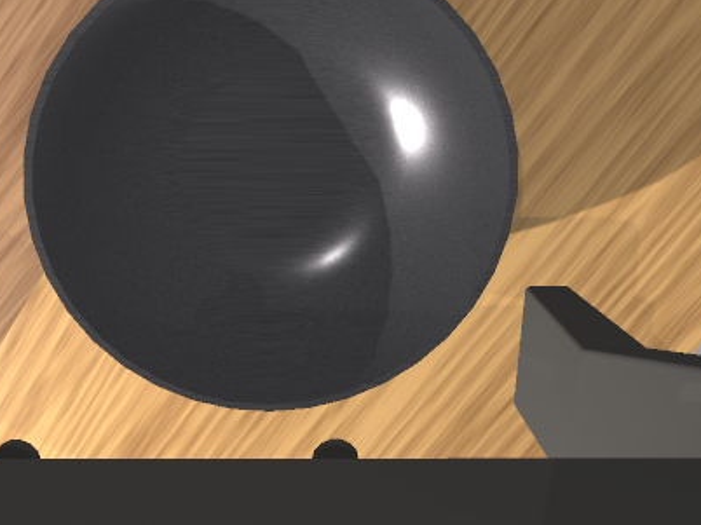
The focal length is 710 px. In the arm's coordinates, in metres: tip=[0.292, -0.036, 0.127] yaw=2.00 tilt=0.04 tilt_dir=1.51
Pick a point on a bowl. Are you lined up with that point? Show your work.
Bowl: pixel (271, 171)
Going straight down, the gripper lands at: (228, 151)
Offset right in the image ≈ 0.017 m
Offset up in the image ≈ -0.008 m
Image right, in the arm's axes = (cos(yaw), sin(yaw)) = (cos(2.00), sin(2.00)) = (-0.416, 0.909)
Image up, in the arm's axes = (-sin(yaw), cos(yaw)) = (-0.909, -0.416)
Move = offset right × image right + offset up × image up = 0.017 × (-0.416, 0.909) + (-0.008) × (-0.909, -0.416) = (0.000, 0.019) m
Target = tip + move = (0.292, -0.036) + (0.000, 0.019) = (0.292, -0.017) m
Length of the move = √(0.000² + 0.019²) = 0.019 m
Lined up (within 0.02 m)? 0.019 < 0.02, so yes
